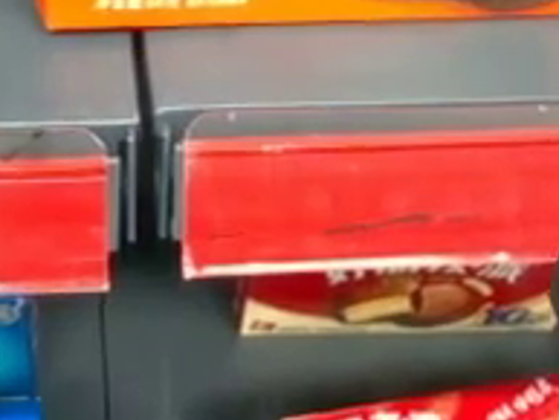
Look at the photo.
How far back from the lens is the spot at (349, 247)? That's 29 centimeters.
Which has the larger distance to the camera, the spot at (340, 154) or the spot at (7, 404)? That would be the spot at (7, 404).
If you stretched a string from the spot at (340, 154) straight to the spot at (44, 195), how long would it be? Around 8 centimeters, point to point.
